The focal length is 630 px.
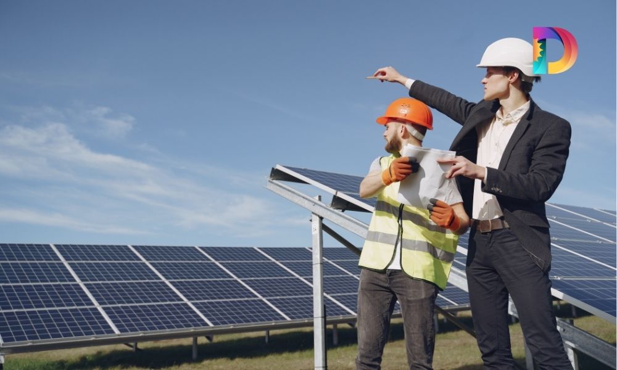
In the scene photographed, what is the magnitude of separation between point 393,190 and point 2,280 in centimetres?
872

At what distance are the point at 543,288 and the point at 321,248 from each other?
3432 millimetres

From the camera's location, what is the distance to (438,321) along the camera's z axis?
50.5ft

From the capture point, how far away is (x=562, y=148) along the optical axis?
313 cm

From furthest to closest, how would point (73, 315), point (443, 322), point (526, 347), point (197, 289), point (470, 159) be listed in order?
point (443, 322) → point (197, 289) → point (73, 315) → point (526, 347) → point (470, 159)

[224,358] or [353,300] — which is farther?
[353,300]

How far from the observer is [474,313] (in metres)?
3.33

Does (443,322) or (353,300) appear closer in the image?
(353,300)

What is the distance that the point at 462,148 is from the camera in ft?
11.7

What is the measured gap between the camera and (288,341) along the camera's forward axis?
41.2 feet

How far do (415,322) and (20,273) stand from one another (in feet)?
30.1

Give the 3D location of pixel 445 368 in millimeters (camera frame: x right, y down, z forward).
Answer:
(2020, 2713, 9359)

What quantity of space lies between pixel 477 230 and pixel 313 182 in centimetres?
324

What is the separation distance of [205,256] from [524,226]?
11.4 m

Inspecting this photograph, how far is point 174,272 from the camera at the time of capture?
12.4 m

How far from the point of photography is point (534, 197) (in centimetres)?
300

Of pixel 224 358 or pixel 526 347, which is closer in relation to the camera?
pixel 526 347

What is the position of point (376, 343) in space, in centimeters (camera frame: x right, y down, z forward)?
(38, 90, 358)

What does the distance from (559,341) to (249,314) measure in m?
8.24

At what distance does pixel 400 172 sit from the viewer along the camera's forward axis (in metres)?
3.30

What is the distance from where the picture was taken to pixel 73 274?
1127 cm

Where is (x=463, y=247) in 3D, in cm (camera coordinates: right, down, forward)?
(143, 58, 582)

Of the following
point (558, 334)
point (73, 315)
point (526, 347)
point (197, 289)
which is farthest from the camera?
point (197, 289)
